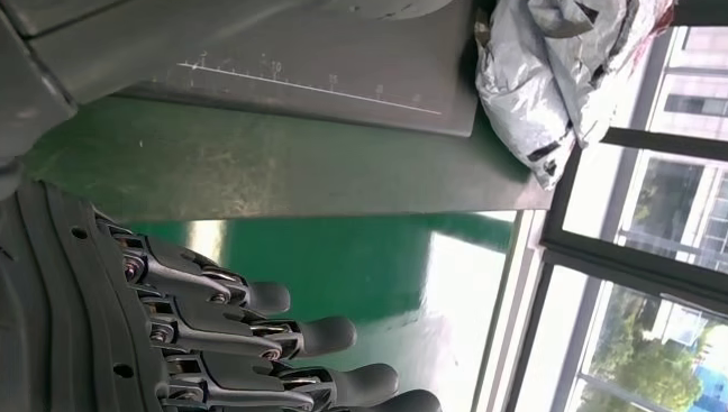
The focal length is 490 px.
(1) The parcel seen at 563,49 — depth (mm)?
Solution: about 407 mm
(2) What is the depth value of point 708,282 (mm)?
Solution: about 2011 mm
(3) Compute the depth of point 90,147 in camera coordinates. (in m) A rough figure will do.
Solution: about 0.23 m
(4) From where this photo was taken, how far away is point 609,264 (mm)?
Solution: about 2195 mm
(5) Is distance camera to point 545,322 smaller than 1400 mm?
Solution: nope
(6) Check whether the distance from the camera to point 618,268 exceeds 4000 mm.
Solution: nope
